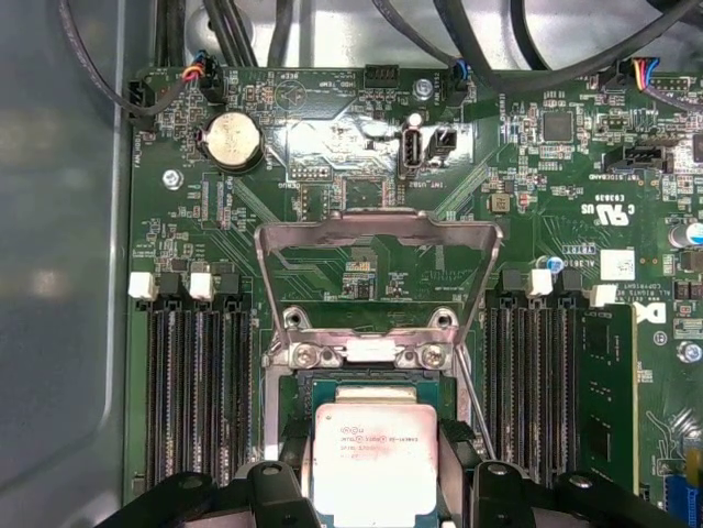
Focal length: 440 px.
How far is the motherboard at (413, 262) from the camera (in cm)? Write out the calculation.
True span ≈ 14.3 cm
Opposite edges: (413, 69), (413, 459)
Span in the image = 459 - 69 = 390 px
Depth = focal length × true span / span in the image = 440 × 14.3 / 390 = 16.1 cm
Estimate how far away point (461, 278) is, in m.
0.16
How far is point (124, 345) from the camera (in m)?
0.16
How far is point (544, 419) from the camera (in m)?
0.16
